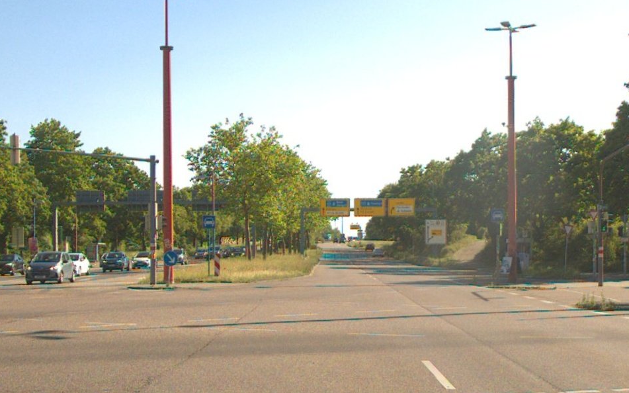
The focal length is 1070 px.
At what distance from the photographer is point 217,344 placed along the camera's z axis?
694 inches

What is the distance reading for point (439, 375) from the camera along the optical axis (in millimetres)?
13569

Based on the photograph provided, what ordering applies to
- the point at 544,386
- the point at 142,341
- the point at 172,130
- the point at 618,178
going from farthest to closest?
the point at 618,178 → the point at 172,130 → the point at 142,341 → the point at 544,386

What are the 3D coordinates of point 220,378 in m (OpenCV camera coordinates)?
(-1.15, 2.12, 12.96)

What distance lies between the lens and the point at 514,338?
19.0 metres

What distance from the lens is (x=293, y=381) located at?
1280 centimetres

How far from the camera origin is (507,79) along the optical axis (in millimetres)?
55268

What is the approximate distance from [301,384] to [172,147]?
36.5m

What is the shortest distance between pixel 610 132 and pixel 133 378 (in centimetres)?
6126

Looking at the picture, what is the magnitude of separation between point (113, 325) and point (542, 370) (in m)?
10.6

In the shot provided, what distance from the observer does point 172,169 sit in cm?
4814

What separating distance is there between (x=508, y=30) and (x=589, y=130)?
20390 mm

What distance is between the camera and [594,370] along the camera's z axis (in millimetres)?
14169

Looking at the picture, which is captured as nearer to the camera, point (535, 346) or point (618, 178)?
point (535, 346)

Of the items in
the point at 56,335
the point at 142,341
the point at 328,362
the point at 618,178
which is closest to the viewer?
the point at 328,362

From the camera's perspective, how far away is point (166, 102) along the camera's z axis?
1897 inches

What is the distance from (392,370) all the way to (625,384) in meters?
2.98

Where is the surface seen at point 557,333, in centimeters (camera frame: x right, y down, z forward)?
(463, 248, 2021)

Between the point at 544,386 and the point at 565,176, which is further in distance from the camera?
the point at 565,176

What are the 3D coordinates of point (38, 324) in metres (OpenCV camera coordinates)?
(-5.70, 2.52, 22.02)

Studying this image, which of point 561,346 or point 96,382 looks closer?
point 96,382

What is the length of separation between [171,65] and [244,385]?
37.2 m

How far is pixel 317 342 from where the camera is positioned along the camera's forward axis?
17.9 meters
